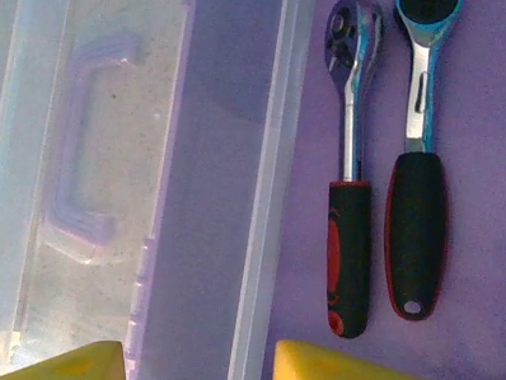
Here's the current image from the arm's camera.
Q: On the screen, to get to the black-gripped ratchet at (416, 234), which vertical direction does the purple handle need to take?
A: Down.
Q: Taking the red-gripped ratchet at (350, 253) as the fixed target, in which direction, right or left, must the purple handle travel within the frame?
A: Right.
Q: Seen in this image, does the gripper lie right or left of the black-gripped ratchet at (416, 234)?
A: Left.
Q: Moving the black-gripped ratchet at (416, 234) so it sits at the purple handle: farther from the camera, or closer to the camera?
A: Farther.
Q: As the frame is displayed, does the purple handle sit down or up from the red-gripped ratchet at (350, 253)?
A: Up.
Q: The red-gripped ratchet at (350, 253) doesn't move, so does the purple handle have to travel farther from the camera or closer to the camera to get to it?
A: Closer.
